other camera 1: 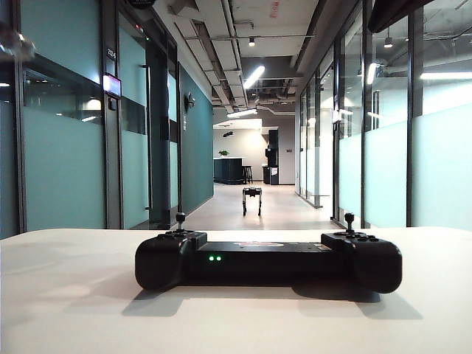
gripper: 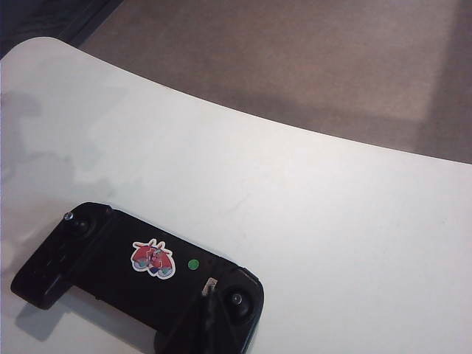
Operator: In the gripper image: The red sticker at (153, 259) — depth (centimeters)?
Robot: 30.7
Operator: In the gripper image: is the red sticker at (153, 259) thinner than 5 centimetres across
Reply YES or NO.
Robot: YES
